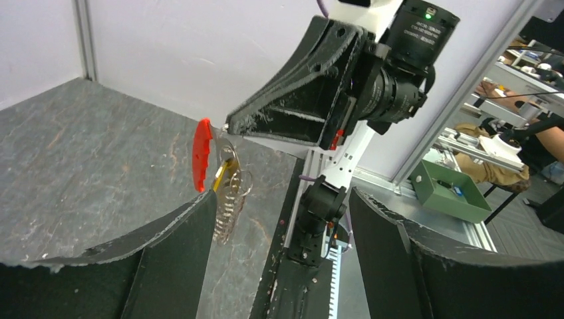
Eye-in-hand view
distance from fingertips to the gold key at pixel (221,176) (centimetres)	9.1
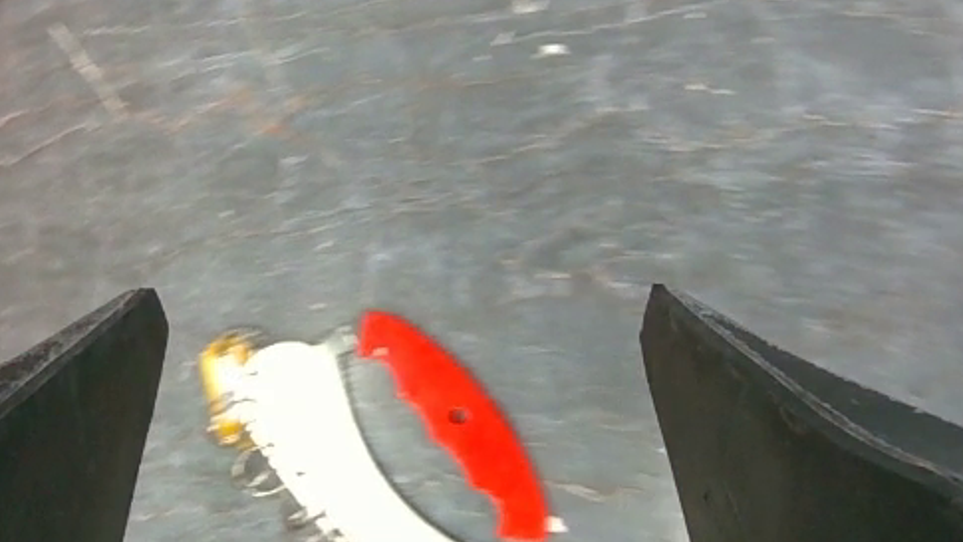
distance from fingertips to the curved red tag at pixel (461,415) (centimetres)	22.6
